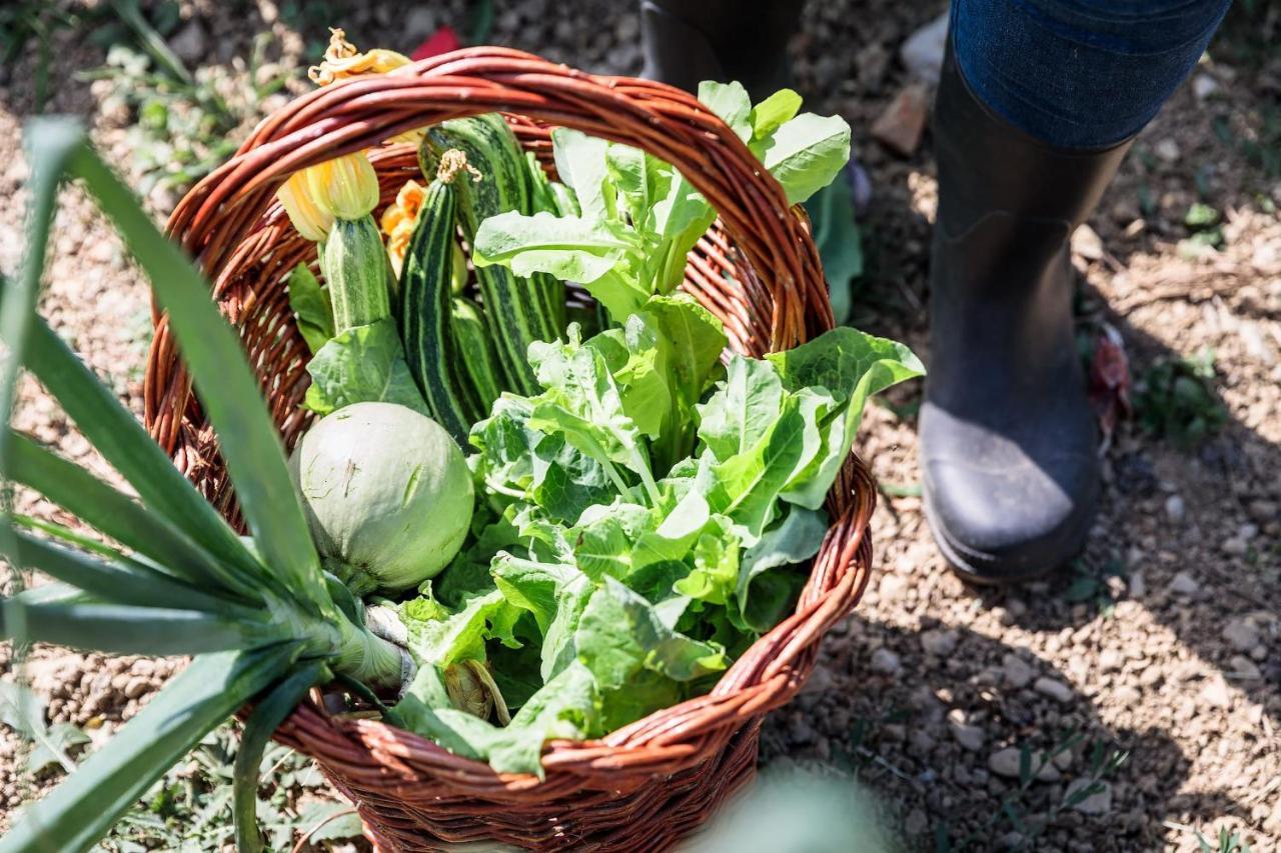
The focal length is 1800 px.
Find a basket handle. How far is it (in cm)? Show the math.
Position in the image: (547, 104)
Edge pixels: (255, 129), (783, 191)
Size in the image = sqrt((783 - 255)**2 + (191 - 129)**2) = 532 px
Real size ~ 25.5 cm
Depth = focal length * real size / size in the image = 1800 * 25.5 / 532 = 86.3 cm
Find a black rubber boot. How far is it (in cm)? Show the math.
Position in the image: (1005, 347)
Edge pixels: (951, 55), (1009, 582)
Size in the image = sqrt((1009 - 951)**2 + (582 - 55)**2) = 530 px
Real size ~ 34.0 cm
Depth = focal length * real size / size in the image = 1800 * 34.0 / 530 = 115.5 cm
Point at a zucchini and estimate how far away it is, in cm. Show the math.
Position in the image: (435, 315)
Edge pixels: (428, 187), (461, 446)
Size in the image = sqrt((461 - 428)**2 + (446 - 187)**2) = 261 px
Real size ~ 14.6 cm
Depth = focal length * real size / size in the image = 1800 * 14.6 / 261 = 100.7 cm
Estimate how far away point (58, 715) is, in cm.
109.3
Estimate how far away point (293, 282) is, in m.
1.021
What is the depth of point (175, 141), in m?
1.359
